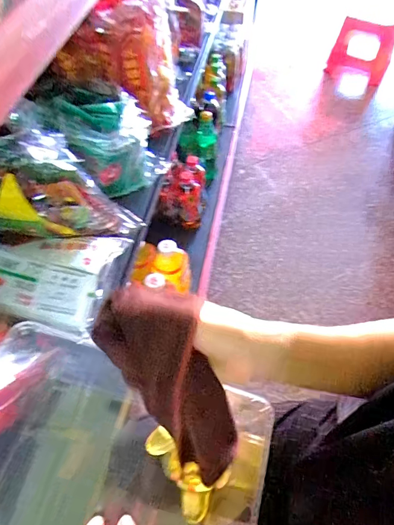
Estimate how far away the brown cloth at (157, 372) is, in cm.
33.2
